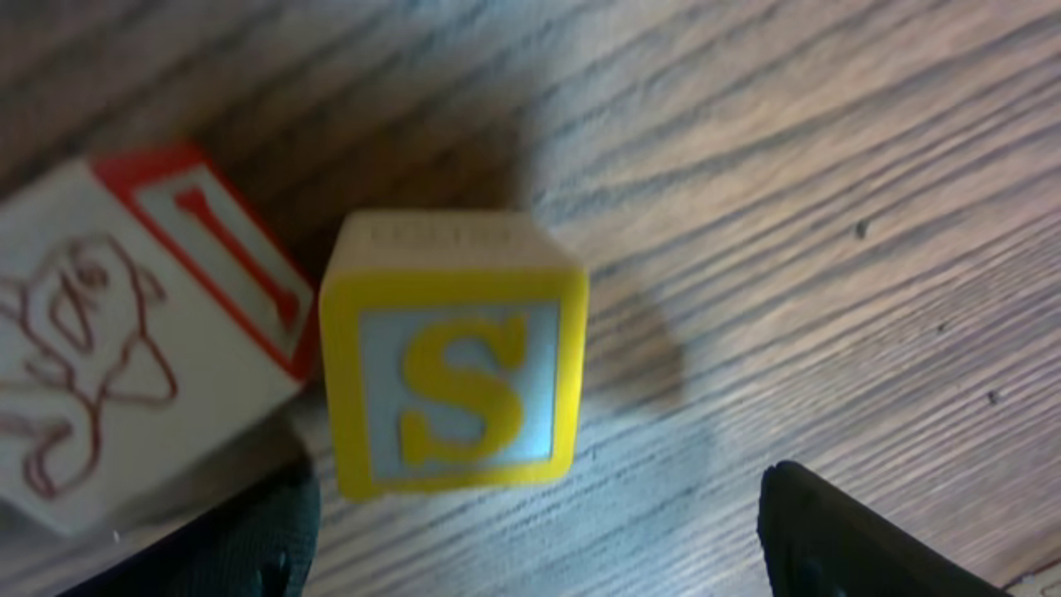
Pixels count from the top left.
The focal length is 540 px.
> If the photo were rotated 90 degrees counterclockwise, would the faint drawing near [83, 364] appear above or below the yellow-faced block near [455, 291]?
below
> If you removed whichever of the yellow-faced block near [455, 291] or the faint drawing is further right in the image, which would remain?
the faint drawing
